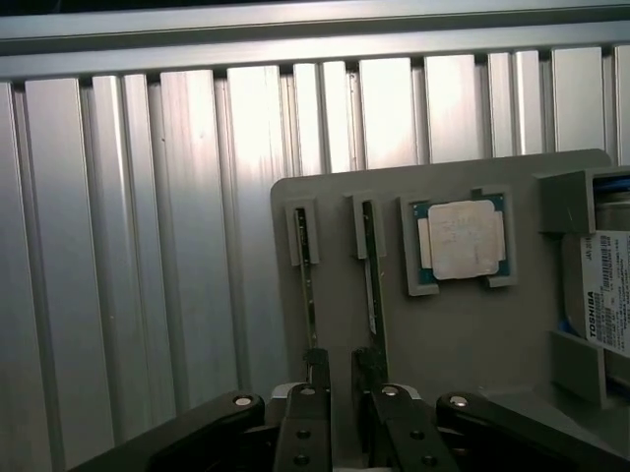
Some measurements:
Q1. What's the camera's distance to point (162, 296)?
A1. About 23.7 cm.

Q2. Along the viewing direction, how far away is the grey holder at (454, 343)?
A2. The depth is 23.4 cm.

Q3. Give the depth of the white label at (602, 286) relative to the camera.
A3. Maybe 19.7 cm.

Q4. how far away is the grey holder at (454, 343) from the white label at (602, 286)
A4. I get 8.3 cm.

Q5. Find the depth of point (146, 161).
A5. 23.4 cm or so.

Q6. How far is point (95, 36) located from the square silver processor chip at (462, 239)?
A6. My estimate is 24.6 cm.

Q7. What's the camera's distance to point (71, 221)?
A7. 23.3 cm, roughly.

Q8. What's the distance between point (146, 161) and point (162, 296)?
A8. The distance is about 8.3 cm.

